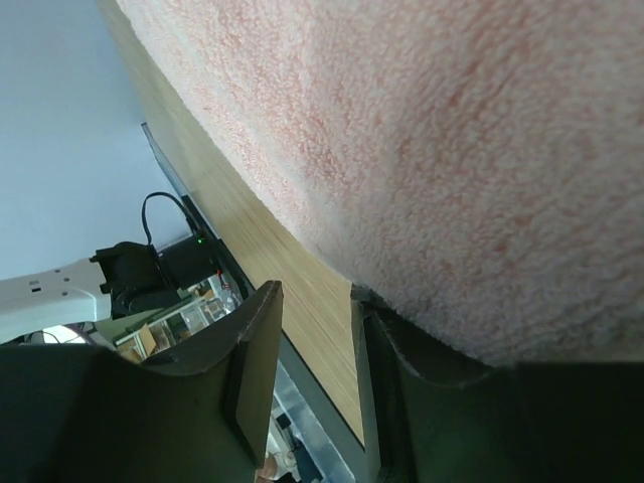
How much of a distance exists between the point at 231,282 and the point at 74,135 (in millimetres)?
398

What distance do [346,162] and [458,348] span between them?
0.050 metres

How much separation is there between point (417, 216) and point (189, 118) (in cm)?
28.5

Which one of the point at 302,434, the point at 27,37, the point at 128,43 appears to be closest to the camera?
the point at 128,43

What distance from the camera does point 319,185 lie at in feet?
0.359

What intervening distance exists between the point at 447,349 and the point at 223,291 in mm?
547

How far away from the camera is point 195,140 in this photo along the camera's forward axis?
13.23 inches

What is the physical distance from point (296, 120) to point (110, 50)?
0.646 meters

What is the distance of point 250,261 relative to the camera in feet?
1.253

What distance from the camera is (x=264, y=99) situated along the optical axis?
0.112m

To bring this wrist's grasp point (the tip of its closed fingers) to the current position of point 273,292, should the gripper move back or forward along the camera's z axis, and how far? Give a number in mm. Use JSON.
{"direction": "back", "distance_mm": 20}

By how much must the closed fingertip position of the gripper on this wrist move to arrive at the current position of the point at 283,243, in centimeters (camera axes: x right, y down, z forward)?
(-2.2, -1.7, 9.5)

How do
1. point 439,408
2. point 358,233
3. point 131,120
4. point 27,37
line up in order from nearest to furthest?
point 439,408
point 358,233
point 27,37
point 131,120

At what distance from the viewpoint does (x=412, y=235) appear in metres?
0.084

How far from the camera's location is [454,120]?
64mm

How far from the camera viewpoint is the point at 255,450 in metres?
0.094

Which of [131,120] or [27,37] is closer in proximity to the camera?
[27,37]

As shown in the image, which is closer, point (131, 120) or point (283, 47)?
point (283, 47)

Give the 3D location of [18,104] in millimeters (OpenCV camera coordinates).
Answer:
(-452, -203, 579)

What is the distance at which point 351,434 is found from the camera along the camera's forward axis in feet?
1.118

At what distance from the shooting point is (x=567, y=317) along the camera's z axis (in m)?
0.064

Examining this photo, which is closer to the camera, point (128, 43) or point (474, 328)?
point (474, 328)

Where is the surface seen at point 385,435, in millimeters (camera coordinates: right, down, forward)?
(13, 40, 80)

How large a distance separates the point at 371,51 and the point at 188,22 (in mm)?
90

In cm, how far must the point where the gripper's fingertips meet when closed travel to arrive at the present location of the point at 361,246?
4.9

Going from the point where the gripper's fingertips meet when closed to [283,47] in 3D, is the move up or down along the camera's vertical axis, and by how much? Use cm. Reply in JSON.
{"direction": "up", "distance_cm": 6.4}

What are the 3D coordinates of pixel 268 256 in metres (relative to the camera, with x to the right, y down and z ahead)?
(-0.042, 0.011, 0.301)
